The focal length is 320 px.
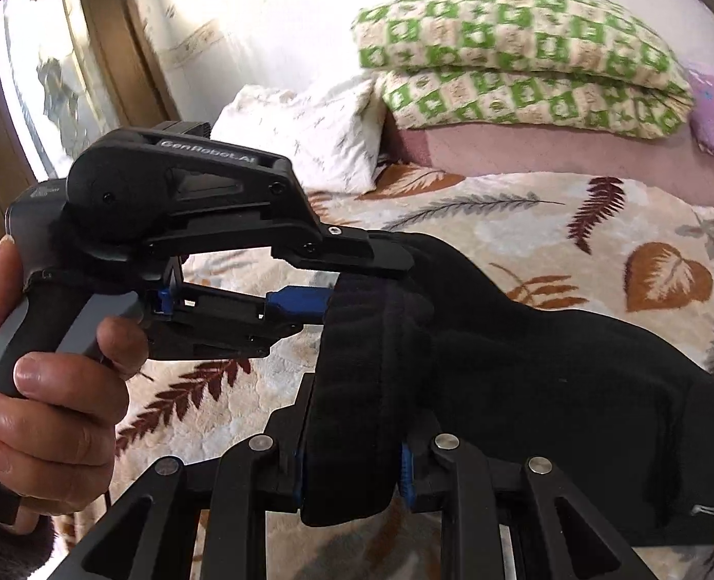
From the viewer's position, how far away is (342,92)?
0.506m

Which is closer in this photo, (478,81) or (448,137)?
(478,81)

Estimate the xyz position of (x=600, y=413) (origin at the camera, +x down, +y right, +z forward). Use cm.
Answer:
(7.0, 14.2, 13.2)

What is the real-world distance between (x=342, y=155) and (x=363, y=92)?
15.9 cm

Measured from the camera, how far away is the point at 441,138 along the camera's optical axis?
465mm

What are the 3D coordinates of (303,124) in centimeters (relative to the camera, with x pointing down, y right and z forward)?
(-27.2, -8.6, 46.4)

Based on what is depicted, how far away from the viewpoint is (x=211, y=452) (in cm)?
19.5

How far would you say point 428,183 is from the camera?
1.524 ft

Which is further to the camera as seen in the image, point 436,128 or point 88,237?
point 436,128

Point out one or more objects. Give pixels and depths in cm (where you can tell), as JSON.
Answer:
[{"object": "white pillow", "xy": [311, 128], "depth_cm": 45.9}, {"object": "black pants", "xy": [537, 359]}, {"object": "green-and-white checked quilt", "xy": [512, 61], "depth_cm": 27.7}, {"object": "leaf-patterned blanket", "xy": [599, 226], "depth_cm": 29.1}]

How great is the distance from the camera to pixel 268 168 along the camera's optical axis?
0.305 feet

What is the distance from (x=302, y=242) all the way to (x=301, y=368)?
15.9 cm

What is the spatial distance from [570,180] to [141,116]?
1.238 meters

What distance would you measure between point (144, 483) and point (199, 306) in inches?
3.38

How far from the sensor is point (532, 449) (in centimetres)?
12.9

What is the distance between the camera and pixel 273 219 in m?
0.103

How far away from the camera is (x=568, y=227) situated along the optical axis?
302 millimetres

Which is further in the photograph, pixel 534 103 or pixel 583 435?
pixel 534 103
